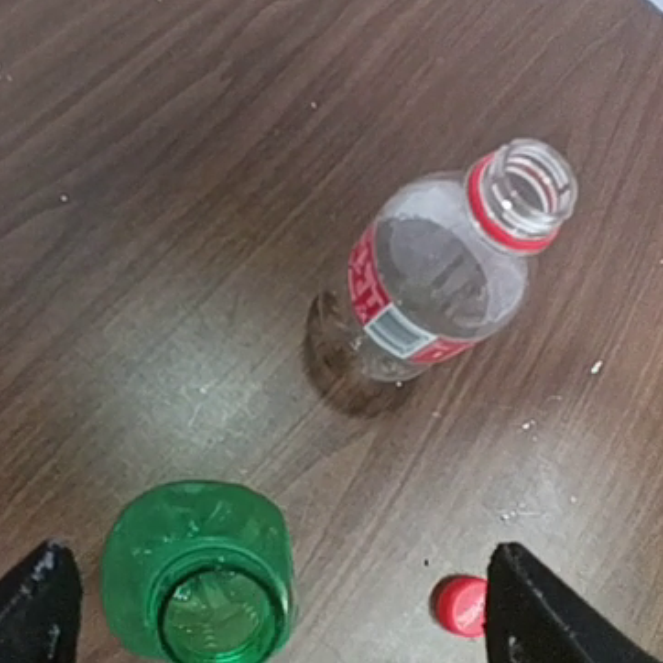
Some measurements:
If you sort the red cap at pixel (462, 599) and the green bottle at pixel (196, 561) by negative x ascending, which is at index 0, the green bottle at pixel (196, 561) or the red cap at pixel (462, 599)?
the red cap

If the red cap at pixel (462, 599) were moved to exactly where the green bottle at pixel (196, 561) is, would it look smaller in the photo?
no

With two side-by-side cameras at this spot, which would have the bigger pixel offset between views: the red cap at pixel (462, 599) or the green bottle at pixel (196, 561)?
the green bottle

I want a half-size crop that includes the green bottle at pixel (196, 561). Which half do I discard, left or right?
right

